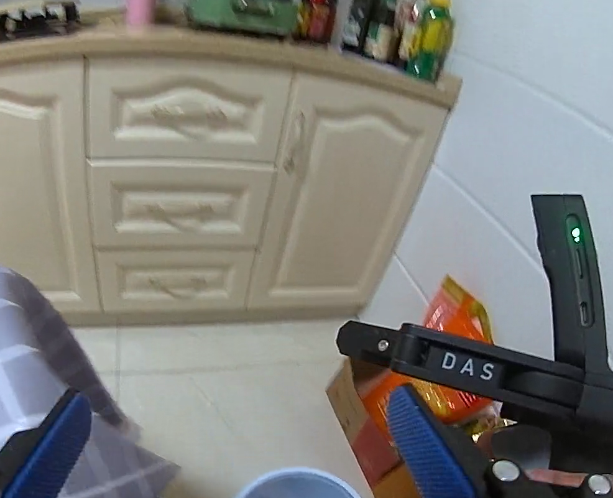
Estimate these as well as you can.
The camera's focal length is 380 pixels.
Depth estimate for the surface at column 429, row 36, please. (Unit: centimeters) About 80.2 centimeters
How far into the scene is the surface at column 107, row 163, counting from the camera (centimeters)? About 68.7 centimeters
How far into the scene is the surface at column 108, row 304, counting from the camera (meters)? About 0.906 meters
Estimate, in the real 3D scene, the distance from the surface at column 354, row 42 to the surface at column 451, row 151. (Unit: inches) About 15.1 inches
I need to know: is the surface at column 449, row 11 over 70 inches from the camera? No
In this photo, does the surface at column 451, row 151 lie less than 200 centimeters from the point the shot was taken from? Yes
